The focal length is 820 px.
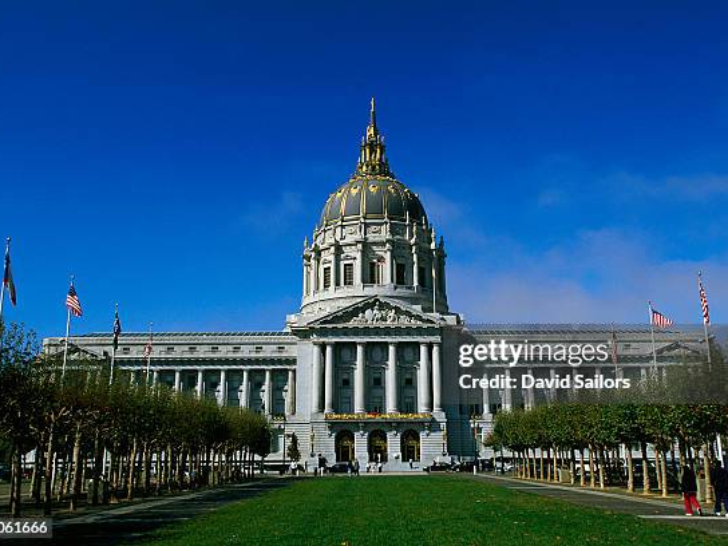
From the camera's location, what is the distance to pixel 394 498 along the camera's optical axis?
47.1 meters

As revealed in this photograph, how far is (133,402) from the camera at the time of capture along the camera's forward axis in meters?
56.6

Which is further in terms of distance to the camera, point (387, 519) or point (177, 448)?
point (177, 448)

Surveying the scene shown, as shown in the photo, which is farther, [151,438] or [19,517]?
[151,438]

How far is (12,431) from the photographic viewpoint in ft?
152

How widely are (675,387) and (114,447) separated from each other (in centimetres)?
3778

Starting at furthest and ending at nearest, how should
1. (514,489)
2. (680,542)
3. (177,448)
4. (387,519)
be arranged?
(177,448)
(514,489)
(387,519)
(680,542)

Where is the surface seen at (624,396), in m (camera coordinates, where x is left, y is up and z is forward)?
(-19.16, -9.11, 60.56)

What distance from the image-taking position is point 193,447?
74.9 m

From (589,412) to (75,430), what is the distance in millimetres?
37218

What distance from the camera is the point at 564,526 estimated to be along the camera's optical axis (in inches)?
1157

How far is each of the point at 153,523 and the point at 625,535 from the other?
18.5 m

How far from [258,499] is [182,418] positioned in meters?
21.1

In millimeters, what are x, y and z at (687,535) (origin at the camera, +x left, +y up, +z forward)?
(-10238, -8329, 26044)

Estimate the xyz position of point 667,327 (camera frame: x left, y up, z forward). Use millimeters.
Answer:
(-24777, -4428, 67216)

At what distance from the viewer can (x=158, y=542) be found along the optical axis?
84.1 ft

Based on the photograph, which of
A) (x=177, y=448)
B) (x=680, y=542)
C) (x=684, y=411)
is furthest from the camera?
(x=177, y=448)

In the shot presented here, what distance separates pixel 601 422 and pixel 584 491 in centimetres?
554

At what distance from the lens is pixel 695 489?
34.4m

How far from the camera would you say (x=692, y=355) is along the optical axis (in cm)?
5346

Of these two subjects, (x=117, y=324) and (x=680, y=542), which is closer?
(x=680, y=542)

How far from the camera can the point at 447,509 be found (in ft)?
126

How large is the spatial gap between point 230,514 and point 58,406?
15585mm
